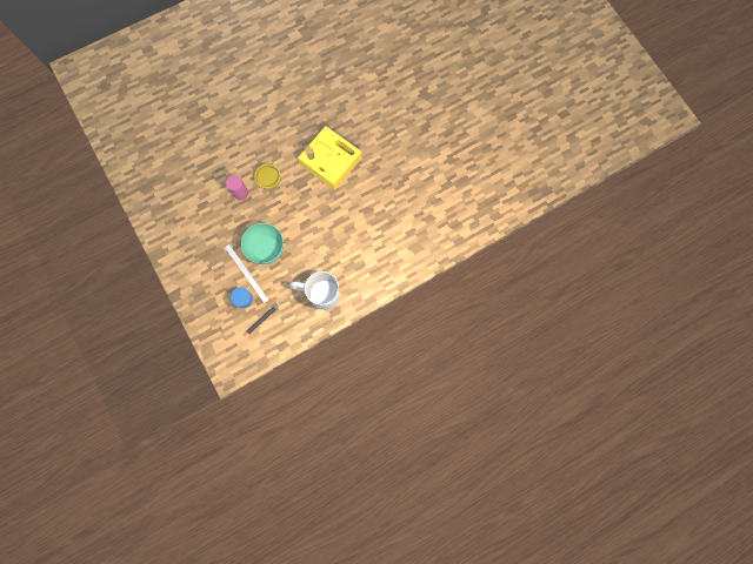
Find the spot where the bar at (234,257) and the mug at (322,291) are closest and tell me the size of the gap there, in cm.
About 7.0 cm.
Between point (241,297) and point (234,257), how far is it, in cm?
About 10.9 cm.
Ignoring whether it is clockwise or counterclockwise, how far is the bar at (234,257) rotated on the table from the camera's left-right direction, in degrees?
About 54 deg.
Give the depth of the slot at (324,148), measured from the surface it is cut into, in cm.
About 0.5 cm.
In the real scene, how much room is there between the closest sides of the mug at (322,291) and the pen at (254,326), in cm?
About 5.5 cm.
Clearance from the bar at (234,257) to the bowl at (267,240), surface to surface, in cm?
About 2.6 cm.
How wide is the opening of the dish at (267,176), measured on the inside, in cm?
About 5.6 cm.
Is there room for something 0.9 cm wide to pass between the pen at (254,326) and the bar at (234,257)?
Yep.
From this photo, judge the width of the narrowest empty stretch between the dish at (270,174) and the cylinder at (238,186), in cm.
About 2.6 cm.
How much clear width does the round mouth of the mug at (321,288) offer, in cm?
About 6.9 cm.
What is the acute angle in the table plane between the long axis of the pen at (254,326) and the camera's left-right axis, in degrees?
About 44 deg.
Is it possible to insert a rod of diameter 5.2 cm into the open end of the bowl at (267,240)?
Yep.
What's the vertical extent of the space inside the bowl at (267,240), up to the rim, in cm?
About 4.3 cm.
